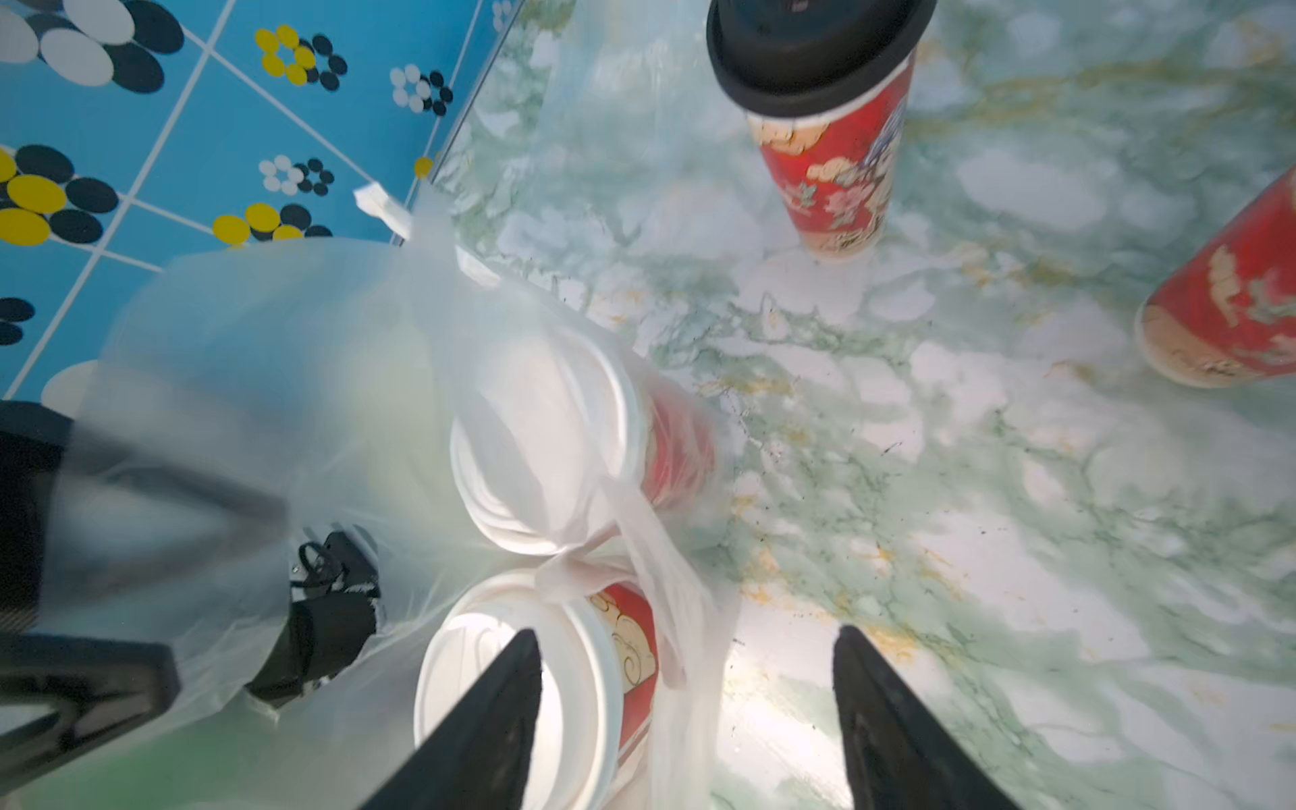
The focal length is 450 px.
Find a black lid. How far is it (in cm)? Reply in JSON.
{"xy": [798, 55], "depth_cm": 16.8}
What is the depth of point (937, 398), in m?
0.284
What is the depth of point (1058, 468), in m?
0.256
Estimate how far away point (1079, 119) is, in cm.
28.2
